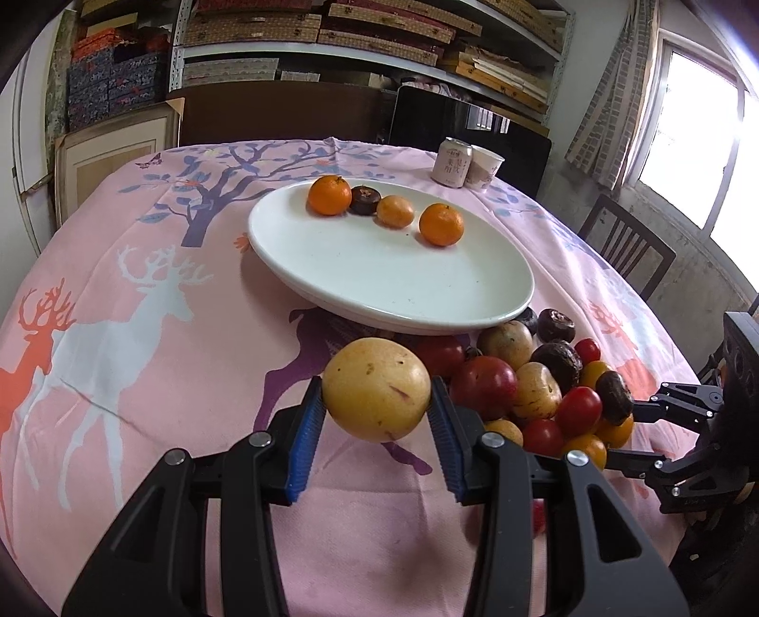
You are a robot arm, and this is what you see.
Grasp planning: width of the small orange fruit @ (441,223)? Answer in a sentence. -> The span of the small orange fruit @ (441,223) from edge to edge is 4.6 centimeters.
please estimate depth for the small orange fruit @ (441,223)
Answer in a sentence. -> In this image, the depth of the small orange fruit @ (441,223) is roughly 27.3 centimeters.
Distance of the white plate @ (367,273) relative to the small orange fruit @ (441,223)? Answer in a sentence. -> A string stretched from the small orange fruit @ (441,223) to the white plate @ (367,273) would measure 9.8 centimeters.
